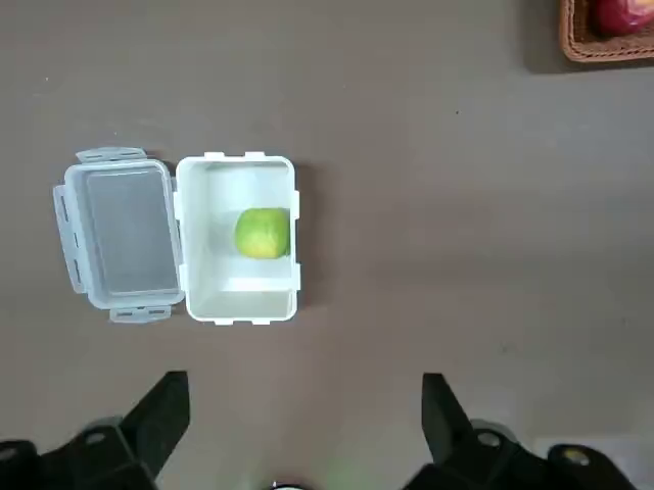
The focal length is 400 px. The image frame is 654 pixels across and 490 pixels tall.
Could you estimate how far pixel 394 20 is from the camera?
1.837 ft

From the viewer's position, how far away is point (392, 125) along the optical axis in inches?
23.18

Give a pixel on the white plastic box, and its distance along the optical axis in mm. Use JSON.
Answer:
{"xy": [237, 305], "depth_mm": 582}

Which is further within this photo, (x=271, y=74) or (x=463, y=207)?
(x=463, y=207)

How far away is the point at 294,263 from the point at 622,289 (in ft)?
1.785

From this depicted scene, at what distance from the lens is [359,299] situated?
64.2cm

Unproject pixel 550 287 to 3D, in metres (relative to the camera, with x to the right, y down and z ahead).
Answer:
(0.362, 0.060, 0.644)

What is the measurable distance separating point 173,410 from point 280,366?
0.555 metres

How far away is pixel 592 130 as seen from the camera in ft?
1.950

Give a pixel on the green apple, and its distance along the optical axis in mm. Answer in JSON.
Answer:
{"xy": [263, 232], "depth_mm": 532}

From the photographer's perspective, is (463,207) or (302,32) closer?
(302,32)

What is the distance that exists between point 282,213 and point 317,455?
0.439m

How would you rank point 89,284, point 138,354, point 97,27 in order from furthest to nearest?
point 138,354, point 89,284, point 97,27

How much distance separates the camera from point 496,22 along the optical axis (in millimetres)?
563

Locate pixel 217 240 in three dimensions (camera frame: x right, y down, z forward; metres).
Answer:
(-0.174, -0.016, 0.618)

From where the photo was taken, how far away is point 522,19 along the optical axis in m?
0.562

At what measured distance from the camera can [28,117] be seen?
0.576 metres

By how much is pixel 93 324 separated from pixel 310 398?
37.8 centimetres

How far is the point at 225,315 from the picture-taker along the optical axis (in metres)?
0.547
